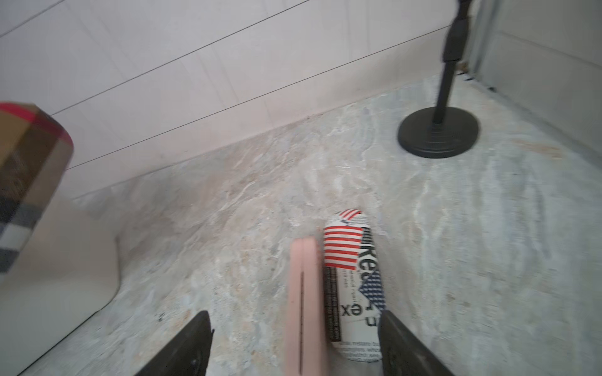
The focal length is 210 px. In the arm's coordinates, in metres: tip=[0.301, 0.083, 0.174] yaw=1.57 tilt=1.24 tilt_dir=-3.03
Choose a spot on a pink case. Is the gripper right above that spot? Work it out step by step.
Pink case: at (304, 292)
Where the gripper would land: (345, 371)
Gap right in the picture ~ -0.020 m
Gap up in the picture ~ 0.048 m
Picture right, in the arm's axes = (cos(yaw), sin(yaw)) = (cos(1.57), sin(1.57)) = (0.001, 1.000)
Picture up, in the arm's axes = (-sin(yaw), cos(yaw)) = (-1.000, 0.001)
Move = gap right * picture right + gap up * picture up = -0.020 * (0.001, 1.000) + 0.048 * (-1.000, 0.001) = (-0.048, -0.020) m
Target = tip + move = (0.301, 0.083) + (-0.048, -0.020) = (0.253, 0.063) m
Length of the move = sqrt((-0.048)**2 + (-0.020)**2) = 0.052 m
Lined up (within 0.02 m)? 0.052 >= 0.02, so no
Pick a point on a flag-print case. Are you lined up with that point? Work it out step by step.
Flag-print case: at (354, 279)
Where the gripper would land: (345, 371)
Gap right in the picture ~ 0.027 m
Gap up in the picture ~ 0.068 m
Picture right, in the arm's axes = (cos(yaw), sin(yaw)) = (cos(1.57), sin(1.57)) = (0.001, 1.000)
Picture up, in the arm's axes = (-sin(yaw), cos(yaw)) = (-1.000, 0.001)
Move = gap right * picture right + gap up * picture up = 0.027 * (0.001, 1.000) + 0.068 * (-1.000, 0.001) = (-0.068, 0.027) m
Target = tip + move = (0.301, 0.083) + (-0.068, 0.027) = (0.233, 0.110) m
Length of the move = sqrt((-0.068)**2 + 0.027**2) = 0.073 m
Lined up (within 0.02 m)? 0.073 >= 0.02, so no
